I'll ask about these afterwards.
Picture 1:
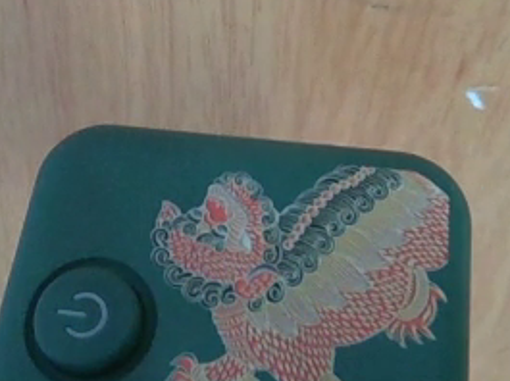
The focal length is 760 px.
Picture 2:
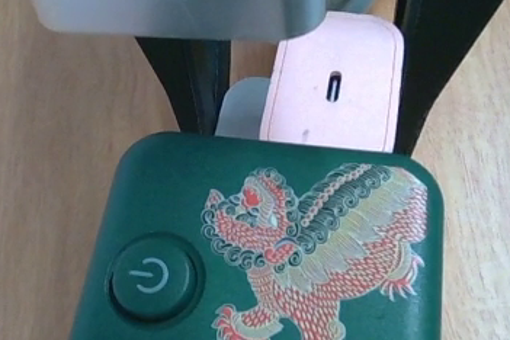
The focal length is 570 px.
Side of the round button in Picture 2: left.
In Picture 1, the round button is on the left.
